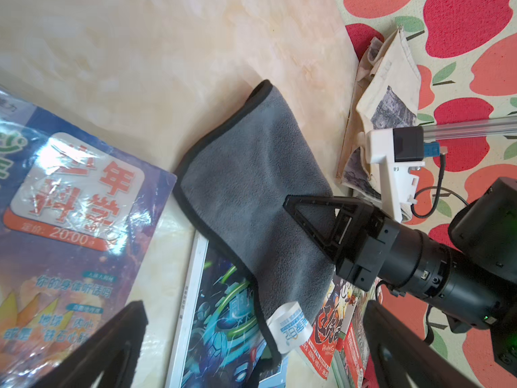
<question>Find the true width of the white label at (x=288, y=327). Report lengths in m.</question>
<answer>It measures about 0.039 m.</answer>
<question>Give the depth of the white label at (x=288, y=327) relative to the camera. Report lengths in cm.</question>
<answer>Around 23.1 cm.</answer>
